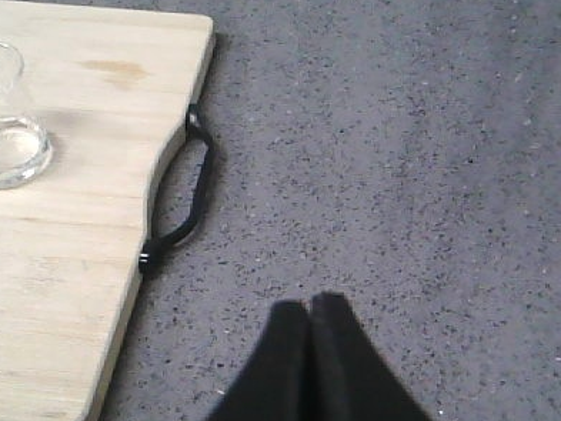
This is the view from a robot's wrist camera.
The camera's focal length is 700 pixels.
[request] Please tell me whether the spot at (56,107) or the spot at (400,20) is farther from the camera.
[reply] The spot at (400,20)
[request] Find the distance between the spot at (46,219) and the camera.
[reply] About 0.356m
[request] does the spot at (67,267) exceed 0.1m in distance from the camera
[reply] Yes
[request] between the spot at (349,129) and the spot at (523,327) which is further from camera
[reply] The spot at (349,129)
